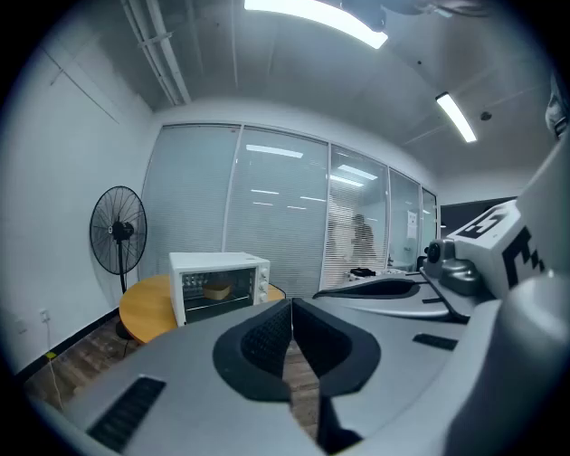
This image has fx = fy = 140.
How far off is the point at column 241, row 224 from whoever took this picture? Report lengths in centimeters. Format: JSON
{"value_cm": 133.7}
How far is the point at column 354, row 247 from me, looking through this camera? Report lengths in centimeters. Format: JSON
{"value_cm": 159.0}
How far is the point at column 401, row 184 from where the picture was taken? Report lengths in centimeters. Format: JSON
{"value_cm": 182.0}
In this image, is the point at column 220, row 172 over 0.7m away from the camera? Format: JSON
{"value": true}
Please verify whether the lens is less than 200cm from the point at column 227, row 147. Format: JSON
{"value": true}
